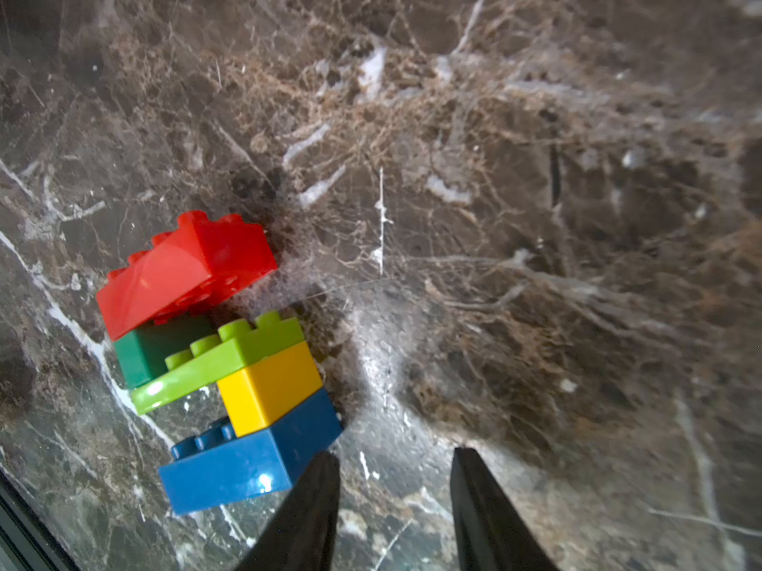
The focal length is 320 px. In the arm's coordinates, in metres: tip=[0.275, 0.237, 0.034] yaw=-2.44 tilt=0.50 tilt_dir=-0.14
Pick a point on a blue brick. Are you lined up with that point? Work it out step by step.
Blue brick: pixel (223, 468)
Where the gripper would land: (421, 424)
Error right in the image ≈ -0.062 m
Error up in the image ≈ -0.012 m
Image right, in the arm's axes = (cos(yaw), sin(yaw)) = (cos(-2.44), sin(-2.44)) = (-0.764, -0.645)
Image up, in the arm's axes = (-sin(yaw), cos(yaw)) = (0.645, -0.764)
Move = error right × image right + error up × image up = -0.062 × (-0.764, -0.645) + (-0.012) × (0.645, -0.764) = (0.040, 0.049) m
Target = tip + move = (0.275, 0.237) + (0.040, 0.049) = (0.315, 0.286) m
Length of the move = √(0.040² + 0.049²) = 0.063 m
Lined up (within 0.02 m)? 0.063 ≥ 0.02, so no
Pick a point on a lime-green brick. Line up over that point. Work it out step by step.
Lime-green brick: pixel (214, 355)
Where the gripper would land: (421, 424)
Error right in the image ≈ -0.064 m
Error up in the image ≈ 0.027 m
Image right, in the arm's axes = (cos(yaw), sin(yaw)) = (cos(-2.44), sin(-2.44)) = (-0.764, -0.645)
Image up, in the arm's axes = (-sin(yaw), cos(yaw)) = (0.645, -0.764)
Move = error right × image right + error up × image up = -0.064 × (-0.764, -0.645) + 0.027 × (0.645, -0.764) = (0.066, 0.021) m
Target = tip + move = (0.275, 0.237) + (0.066, 0.021) = (0.341, 0.258) m
Length of the move = √(0.066² + 0.021²) = 0.069 m
Lined up already (within 0.02 m)? 0.069 ≥ 0.02, so no
